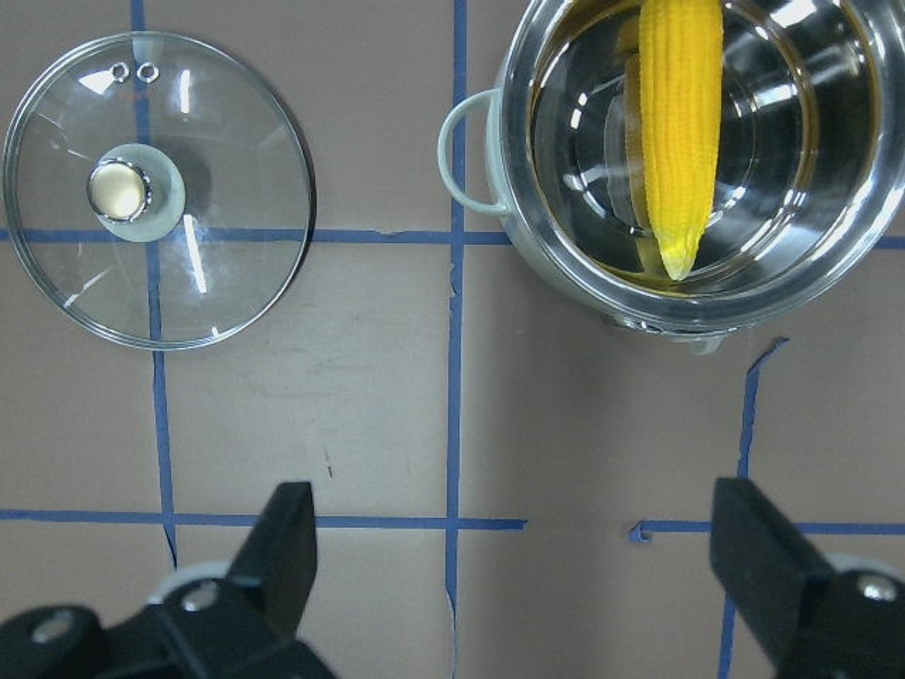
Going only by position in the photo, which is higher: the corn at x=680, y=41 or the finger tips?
The corn at x=680, y=41.
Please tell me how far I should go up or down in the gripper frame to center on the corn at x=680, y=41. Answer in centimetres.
Up 16 cm.
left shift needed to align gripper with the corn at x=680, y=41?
No.
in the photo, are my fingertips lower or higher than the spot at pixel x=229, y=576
Higher.
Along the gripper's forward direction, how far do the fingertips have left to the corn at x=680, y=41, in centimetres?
28 cm.
